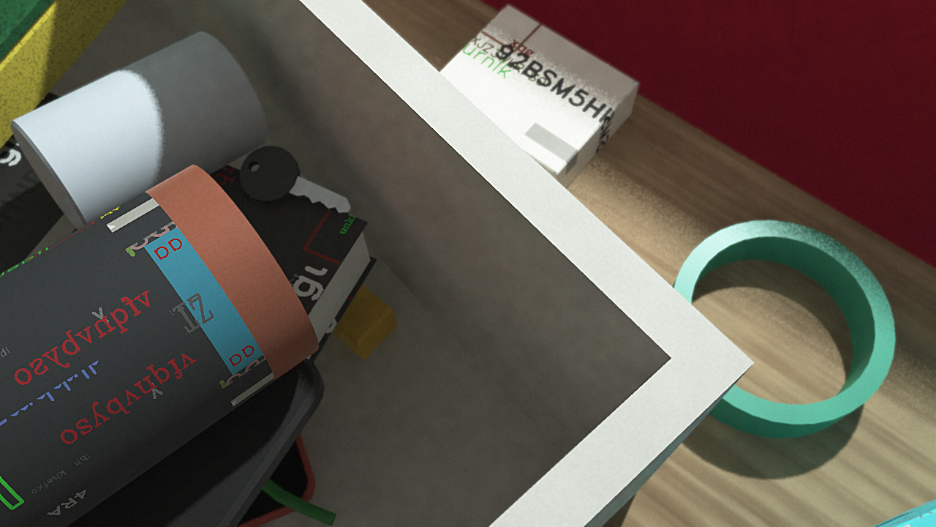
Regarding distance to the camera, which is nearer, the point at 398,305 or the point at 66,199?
the point at 66,199

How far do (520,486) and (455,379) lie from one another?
0.176ft

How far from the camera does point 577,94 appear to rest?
1.288ft

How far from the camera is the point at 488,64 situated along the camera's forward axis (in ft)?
1.319

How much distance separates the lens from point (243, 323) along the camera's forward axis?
20.8cm

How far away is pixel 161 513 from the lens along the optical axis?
0.770ft

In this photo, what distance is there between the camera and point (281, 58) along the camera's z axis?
29.4 centimetres

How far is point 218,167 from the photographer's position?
30.2 cm

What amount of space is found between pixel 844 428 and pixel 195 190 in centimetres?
28.2

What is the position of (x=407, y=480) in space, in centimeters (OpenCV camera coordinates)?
(-2.5, 9.0, 34.1)

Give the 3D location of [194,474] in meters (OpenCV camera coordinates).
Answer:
(-0.080, 0.062, 0.240)

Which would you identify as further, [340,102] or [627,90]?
[627,90]

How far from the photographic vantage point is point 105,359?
0.193 meters

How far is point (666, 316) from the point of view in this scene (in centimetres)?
19.0

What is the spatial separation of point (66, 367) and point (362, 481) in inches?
6.77

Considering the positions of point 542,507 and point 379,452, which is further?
point 379,452

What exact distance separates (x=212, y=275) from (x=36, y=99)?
16.0cm
